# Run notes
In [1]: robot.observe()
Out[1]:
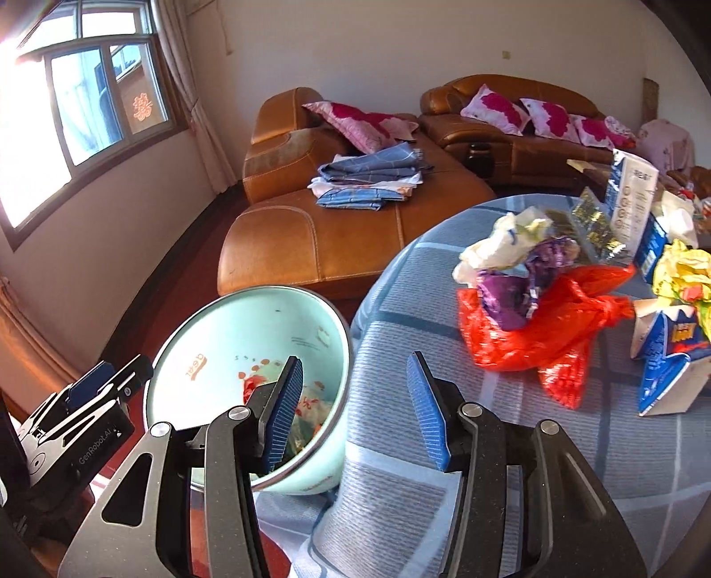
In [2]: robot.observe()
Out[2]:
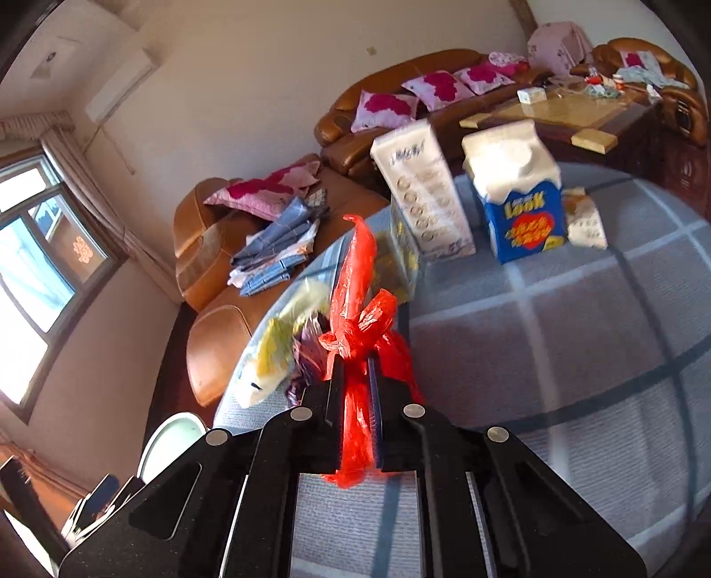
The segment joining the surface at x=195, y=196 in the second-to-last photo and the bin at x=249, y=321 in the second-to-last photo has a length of 2.2 m.
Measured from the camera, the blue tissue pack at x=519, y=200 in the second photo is 0.2 m away.
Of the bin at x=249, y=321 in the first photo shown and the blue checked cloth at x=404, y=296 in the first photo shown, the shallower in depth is the blue checked cloth.
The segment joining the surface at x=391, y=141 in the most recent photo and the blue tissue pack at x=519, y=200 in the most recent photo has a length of 0.1 m.
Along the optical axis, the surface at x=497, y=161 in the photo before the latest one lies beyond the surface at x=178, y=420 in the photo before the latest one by 1.2 m.
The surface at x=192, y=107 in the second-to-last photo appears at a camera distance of 1.7 m.
